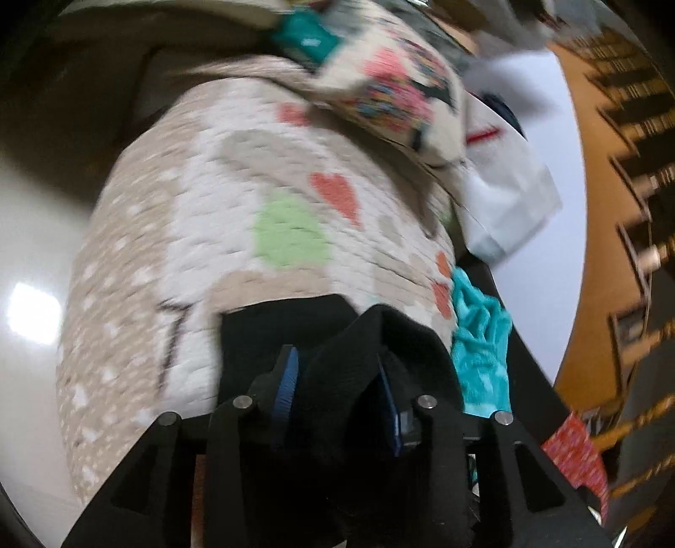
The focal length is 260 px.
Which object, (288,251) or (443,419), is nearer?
(443,419)

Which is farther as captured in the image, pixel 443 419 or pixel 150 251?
pixel 150 251

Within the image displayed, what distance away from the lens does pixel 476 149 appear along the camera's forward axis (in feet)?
1.736

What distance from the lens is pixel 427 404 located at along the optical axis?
7.5 cm

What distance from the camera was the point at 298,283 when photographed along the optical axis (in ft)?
0.732

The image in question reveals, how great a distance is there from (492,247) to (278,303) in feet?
2.100

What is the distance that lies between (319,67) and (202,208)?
0.311 meters

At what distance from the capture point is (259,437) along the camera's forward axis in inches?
2.56

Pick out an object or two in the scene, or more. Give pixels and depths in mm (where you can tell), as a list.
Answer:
- bed quilt (190,210): 169 mm
- black pants (338,380)
- heart-print quilt (236,202): 200 mm

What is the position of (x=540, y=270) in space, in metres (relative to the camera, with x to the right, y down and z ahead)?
(0.641, -0.042, 0.633)

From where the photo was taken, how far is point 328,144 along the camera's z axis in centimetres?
32.4

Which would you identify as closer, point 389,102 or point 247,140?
point 247,140

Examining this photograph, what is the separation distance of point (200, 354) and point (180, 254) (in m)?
0.070

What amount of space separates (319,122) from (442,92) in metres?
0.239

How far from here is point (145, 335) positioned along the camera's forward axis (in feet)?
0.418

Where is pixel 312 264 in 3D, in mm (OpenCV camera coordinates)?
(-23, -18, 246)

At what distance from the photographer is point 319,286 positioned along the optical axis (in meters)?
0.245

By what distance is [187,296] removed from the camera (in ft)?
0.495
